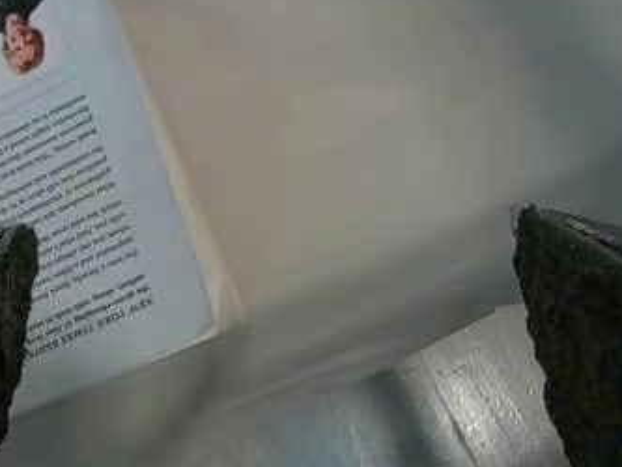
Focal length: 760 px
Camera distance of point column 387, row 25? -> Close to 27.5 centimeters.
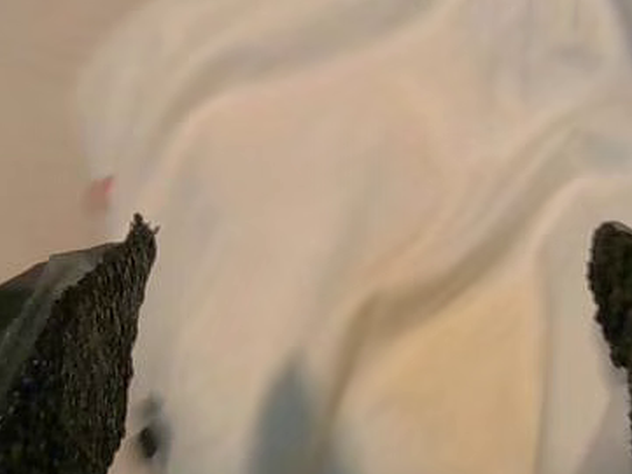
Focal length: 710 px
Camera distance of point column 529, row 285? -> Close to 14.9 centimeters.
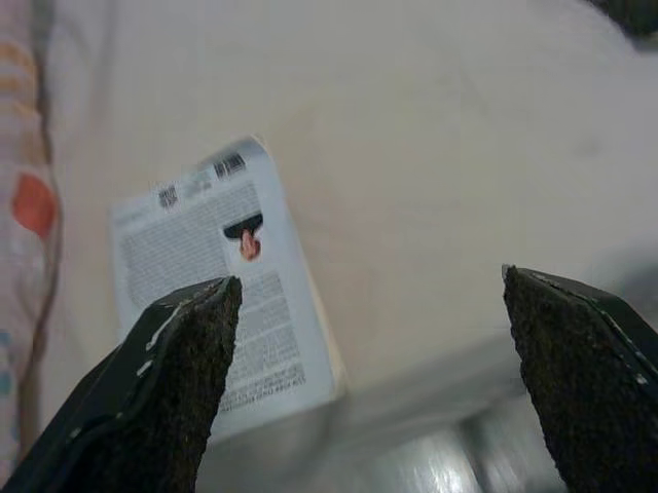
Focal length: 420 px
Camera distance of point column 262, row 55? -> Close to 40.5 centimeters.
